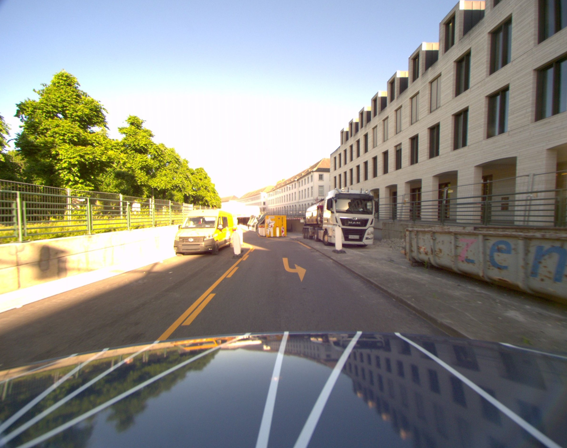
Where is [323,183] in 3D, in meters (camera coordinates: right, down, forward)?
(10.28, -10.30, 54.93)

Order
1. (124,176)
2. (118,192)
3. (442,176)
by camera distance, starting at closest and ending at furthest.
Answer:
(442,176) < (124,176) < (118,192)

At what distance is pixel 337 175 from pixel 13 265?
130 ft

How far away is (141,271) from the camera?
8.24m

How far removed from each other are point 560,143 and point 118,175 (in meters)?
31.7

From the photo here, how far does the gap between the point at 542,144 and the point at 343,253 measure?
10.8 meters

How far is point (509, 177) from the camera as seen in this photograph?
14.1 metres

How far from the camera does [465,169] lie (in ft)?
46.7

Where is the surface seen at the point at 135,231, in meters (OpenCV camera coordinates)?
(-6.96, 0.38, 10.31)

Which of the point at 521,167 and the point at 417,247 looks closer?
the point at 417,247

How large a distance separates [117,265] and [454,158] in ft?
67.5

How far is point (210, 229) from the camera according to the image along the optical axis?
1131 centimetres

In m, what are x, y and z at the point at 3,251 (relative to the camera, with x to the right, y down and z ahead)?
(-6.28, 0.62, 4.96)

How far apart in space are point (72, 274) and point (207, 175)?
3882cm

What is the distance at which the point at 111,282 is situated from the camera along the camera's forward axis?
6.64 m

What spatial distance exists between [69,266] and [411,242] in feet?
34.0

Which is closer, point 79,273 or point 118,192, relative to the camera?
point 79,273

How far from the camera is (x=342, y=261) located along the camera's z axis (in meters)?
8.44

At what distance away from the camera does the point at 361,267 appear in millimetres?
7265

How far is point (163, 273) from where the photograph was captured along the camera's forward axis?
7.82 m

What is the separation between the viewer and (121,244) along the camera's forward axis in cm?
841

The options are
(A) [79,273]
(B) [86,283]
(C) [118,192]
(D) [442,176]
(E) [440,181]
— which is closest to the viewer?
(B) [86,283]

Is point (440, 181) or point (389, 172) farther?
point (389, 172)
